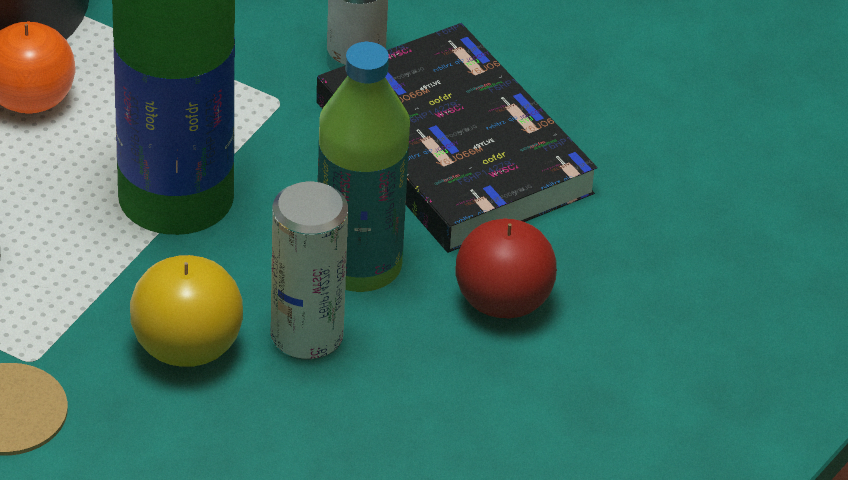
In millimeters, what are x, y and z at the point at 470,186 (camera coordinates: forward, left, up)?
(2433, -35, 40)

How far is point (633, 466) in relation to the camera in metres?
2.272

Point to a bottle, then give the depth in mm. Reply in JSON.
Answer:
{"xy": [367, 165], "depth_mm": 2298}

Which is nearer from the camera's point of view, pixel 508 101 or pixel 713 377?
pixel 713 377

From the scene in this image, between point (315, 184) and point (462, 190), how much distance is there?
0.190 m

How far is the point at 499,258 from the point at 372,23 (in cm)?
28.2

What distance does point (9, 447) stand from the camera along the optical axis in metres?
2.254

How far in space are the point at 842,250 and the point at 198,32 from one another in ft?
1.718

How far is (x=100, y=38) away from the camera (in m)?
2.579

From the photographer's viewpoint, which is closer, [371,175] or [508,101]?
[371,175]

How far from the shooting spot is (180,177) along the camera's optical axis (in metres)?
2.380

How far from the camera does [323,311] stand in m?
2.297

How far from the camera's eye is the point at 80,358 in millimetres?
2324

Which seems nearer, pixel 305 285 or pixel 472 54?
pixel 305 285

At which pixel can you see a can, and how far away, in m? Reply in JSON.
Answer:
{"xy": [308, 269], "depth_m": 2.265}

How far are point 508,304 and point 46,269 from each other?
0.346m

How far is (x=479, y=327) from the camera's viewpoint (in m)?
2.365

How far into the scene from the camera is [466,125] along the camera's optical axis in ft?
8.144

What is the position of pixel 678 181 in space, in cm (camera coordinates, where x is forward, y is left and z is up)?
(248.8, -19.6, 4.5)
